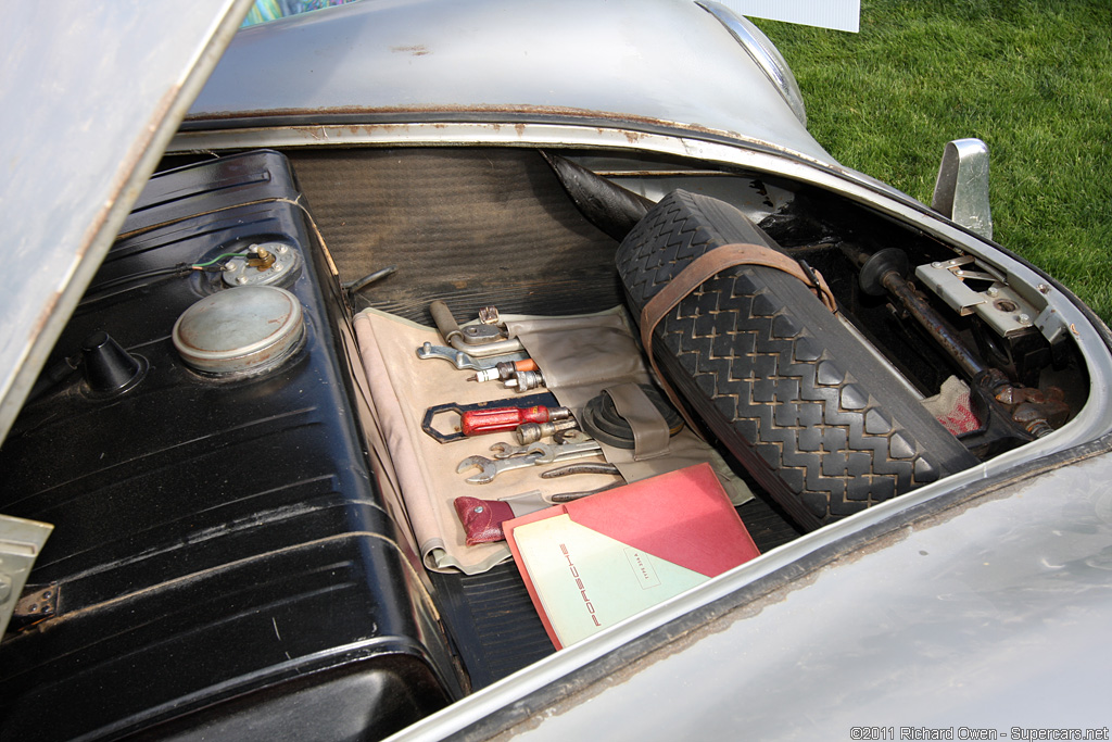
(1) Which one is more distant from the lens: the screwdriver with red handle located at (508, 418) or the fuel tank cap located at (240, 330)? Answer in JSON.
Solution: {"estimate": "screwdriver with red handle"}
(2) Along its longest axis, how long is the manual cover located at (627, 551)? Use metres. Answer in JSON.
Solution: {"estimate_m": 0.210}
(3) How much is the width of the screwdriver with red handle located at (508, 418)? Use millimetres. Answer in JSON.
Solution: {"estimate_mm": 24}
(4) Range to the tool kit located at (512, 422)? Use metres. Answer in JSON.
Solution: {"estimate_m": 1.025}
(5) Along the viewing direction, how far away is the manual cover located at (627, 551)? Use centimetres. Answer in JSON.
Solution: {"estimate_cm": 89.3}
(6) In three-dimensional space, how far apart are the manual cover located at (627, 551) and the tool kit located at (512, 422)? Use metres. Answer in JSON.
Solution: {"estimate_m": 0.209}
